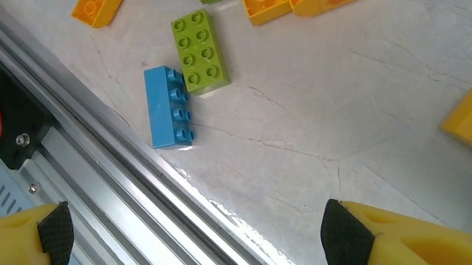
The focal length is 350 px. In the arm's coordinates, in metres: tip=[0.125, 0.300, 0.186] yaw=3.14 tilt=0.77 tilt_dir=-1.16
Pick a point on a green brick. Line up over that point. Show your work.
Green brick: at (206, 75)
Spot straight below the gripper: (284, 189)
Error right in the picture ≈ -0.050 m
Error up in the picture ≈ 0.086 m
Picture right, in the arm's axes = (cos(yaw), sin(yaw)) = (cos(3.14), sin(3.14)) = (-1.000, 0.002)
Picture up, in the arm's axes = (-sin(yaw), cos(yaw)) = (-0.002, -1.000)
Move = error right × picture right + error up × picture up = -0.050 × (-1.000, 0.002) + 0.086 × (-0.002, -1.000) = (0.050, -0.086) m
Goal = tip + move = (0.125, 0.300) + (0.050, -0.086) = (0.175, 0.214) m
Length of the move = √(0.050² + (-0.086)²) = 0.099 m
Lined up before moving (within 0.02 m)? 0.099 ≥ 0.02, so no
